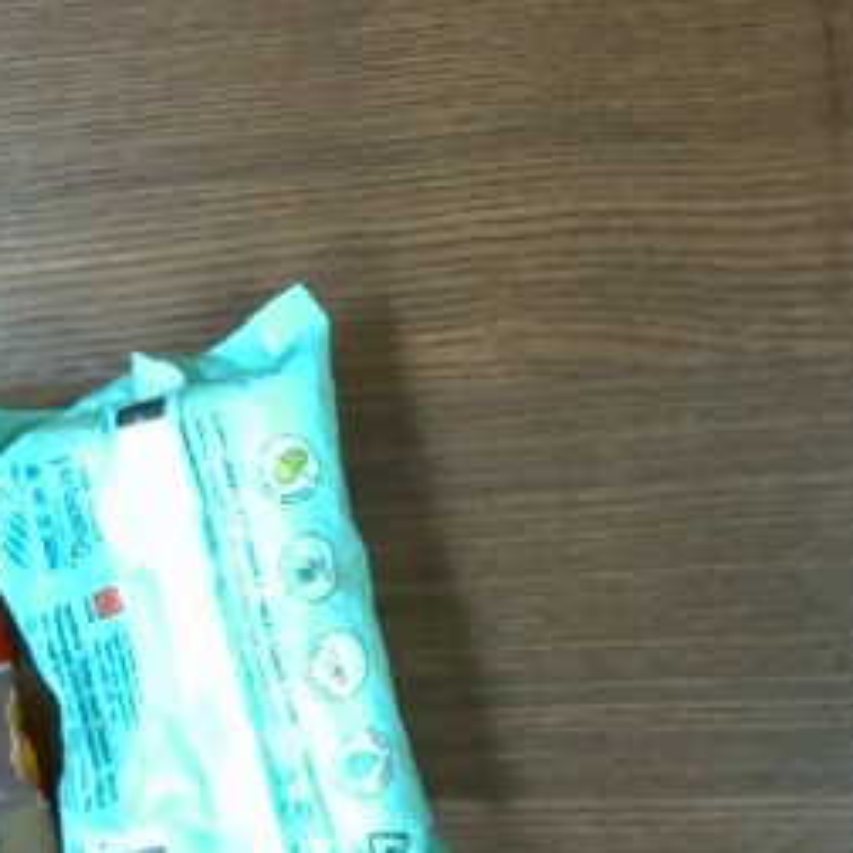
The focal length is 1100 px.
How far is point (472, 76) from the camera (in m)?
0.24
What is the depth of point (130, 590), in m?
0.21
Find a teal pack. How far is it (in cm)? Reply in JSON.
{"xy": [157, 499], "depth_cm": 20.7}
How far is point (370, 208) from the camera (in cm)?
23.6
